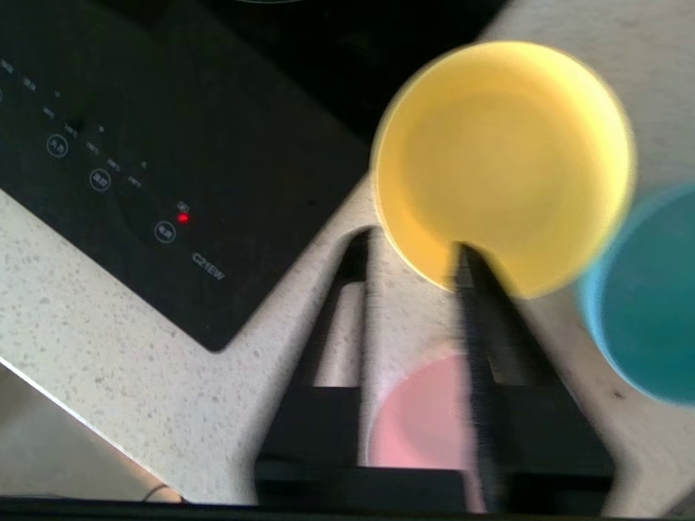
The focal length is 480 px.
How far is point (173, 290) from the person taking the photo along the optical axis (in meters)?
0.294

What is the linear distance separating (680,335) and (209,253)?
274 mm

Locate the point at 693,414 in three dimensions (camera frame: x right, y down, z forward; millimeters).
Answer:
(216, 96, 285)

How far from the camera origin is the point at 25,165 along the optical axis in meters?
0.287

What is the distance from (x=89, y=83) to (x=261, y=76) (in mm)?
99

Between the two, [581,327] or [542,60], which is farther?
[581,327]

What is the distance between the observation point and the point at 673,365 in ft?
0.815

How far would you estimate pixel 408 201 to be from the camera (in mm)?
254

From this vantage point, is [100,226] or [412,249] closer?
[412,249]

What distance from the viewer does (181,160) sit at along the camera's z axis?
27.7 centimetres

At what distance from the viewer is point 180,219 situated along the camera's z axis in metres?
0.284

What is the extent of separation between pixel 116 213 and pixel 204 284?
66mm

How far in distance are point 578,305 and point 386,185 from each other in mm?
138

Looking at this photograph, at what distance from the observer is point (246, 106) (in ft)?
0.879

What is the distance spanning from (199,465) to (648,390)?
0.900 feet

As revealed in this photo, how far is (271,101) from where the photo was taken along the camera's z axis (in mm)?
266

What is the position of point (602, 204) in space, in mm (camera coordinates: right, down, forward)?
(125, -28, 229)

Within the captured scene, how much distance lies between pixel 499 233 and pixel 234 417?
201 millimetres

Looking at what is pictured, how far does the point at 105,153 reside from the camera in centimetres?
28.1

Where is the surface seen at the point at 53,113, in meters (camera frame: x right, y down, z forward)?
(-0.169, -0.084, 0.279)

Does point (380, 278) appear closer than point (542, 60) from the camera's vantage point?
No
